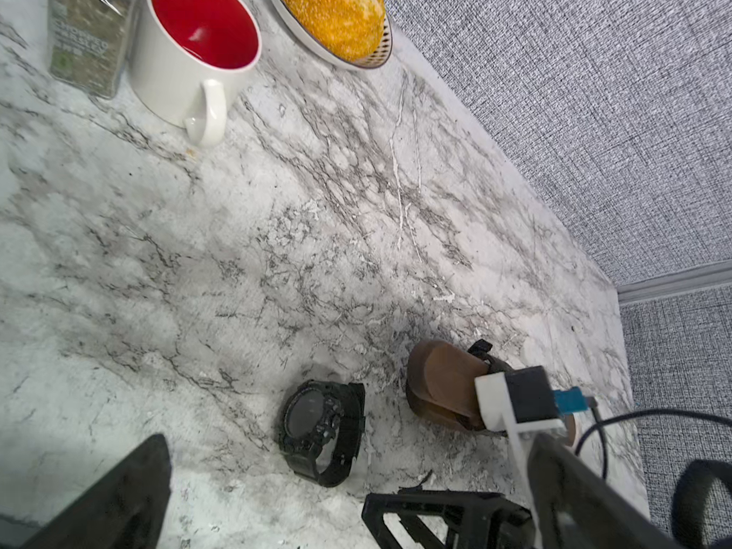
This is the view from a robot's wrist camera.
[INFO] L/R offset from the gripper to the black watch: Left by 14 mm
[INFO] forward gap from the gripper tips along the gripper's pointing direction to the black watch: 123 mm
